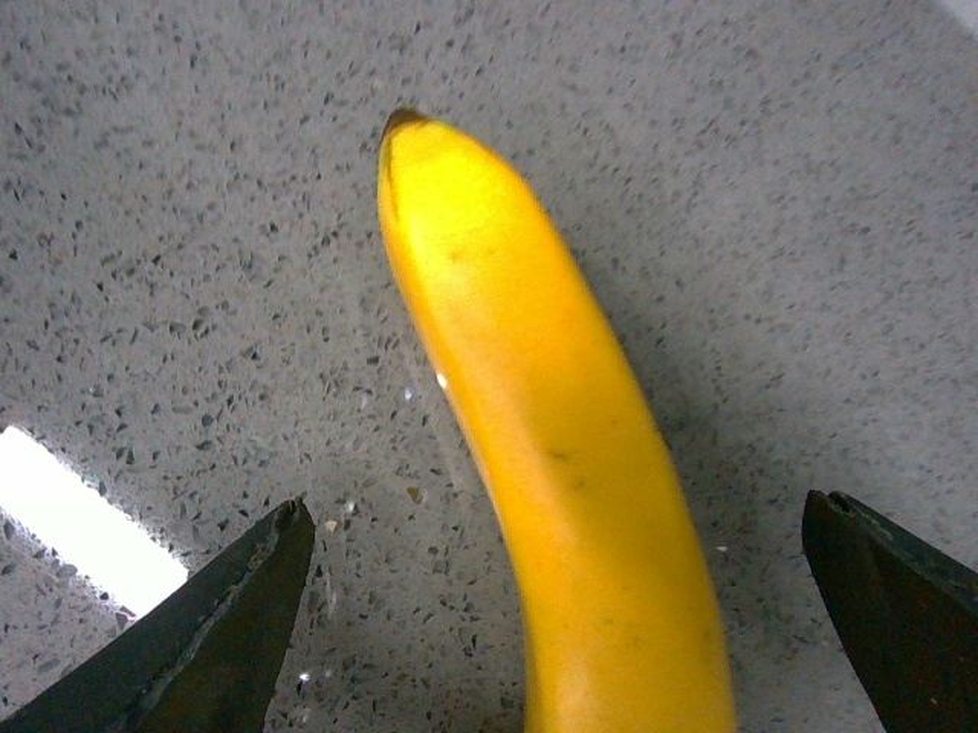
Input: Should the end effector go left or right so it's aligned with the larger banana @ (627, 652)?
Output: right
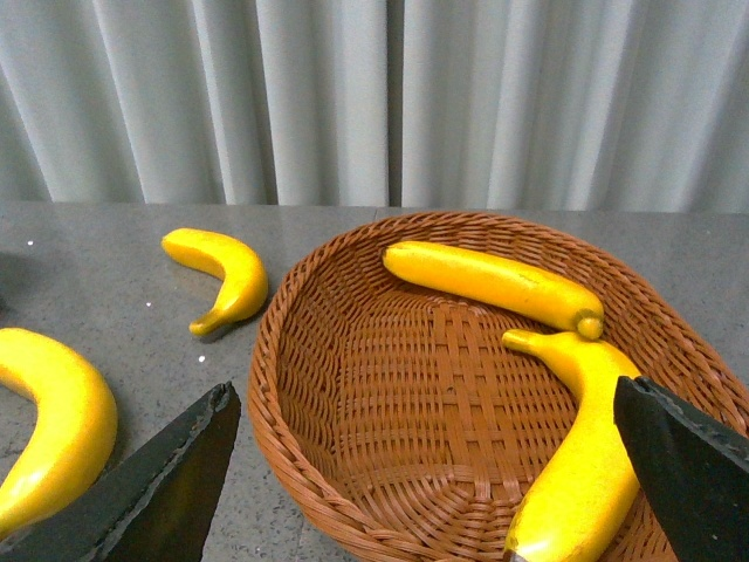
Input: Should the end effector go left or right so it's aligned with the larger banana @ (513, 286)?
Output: right
